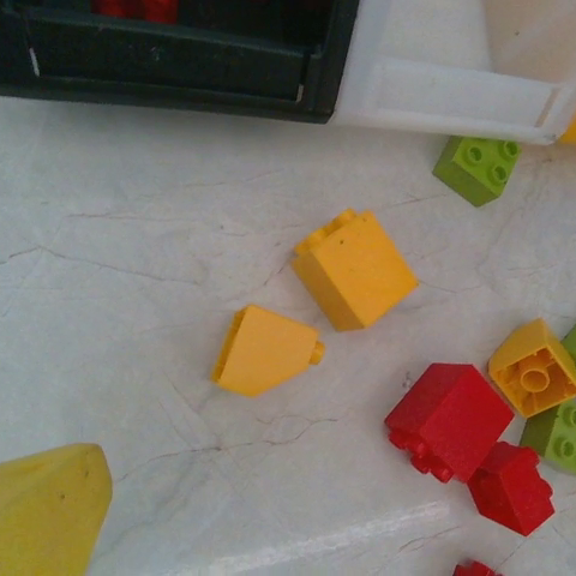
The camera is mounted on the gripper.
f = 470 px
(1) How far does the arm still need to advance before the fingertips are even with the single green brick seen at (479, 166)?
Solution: 16.6 cm
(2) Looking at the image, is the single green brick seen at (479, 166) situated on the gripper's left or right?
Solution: right
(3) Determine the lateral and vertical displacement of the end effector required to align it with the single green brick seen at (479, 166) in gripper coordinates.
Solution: right 6.8 cm; up 2.6 cm
